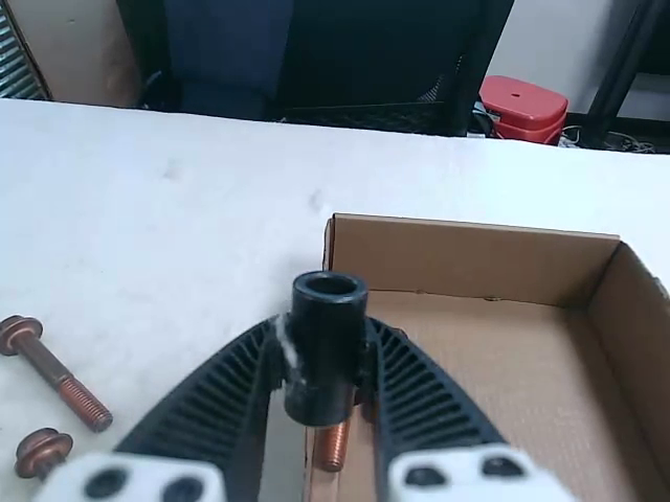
camera range to the bolt located at [332, 443] (centimeters): 21.1
farther item, the black sleeve located at [324, 366] vs the point at [382, 297]: point at [382, 297]
depth reading for the point at [175, 192] (centimeters): 39.2
the point at [543, 405] observed depth (centimeters): 26.1
camera-to-point at [197, 465] distance (centimeters): 7.7
the point at [559, 465] depth estimate (centimeters): 23.5
